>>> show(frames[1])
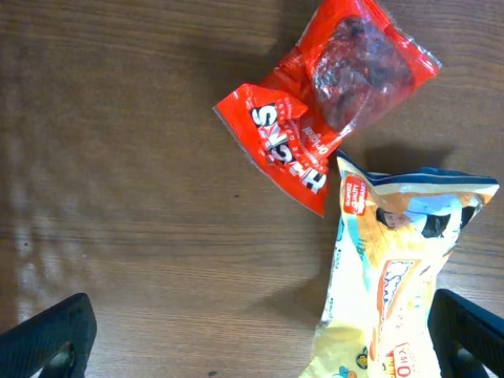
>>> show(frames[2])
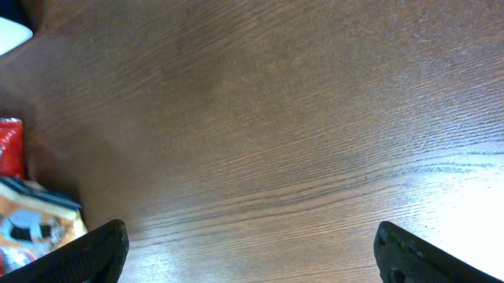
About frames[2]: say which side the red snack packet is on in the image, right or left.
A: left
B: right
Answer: A
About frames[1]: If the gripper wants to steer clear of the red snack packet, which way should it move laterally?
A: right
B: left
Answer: B
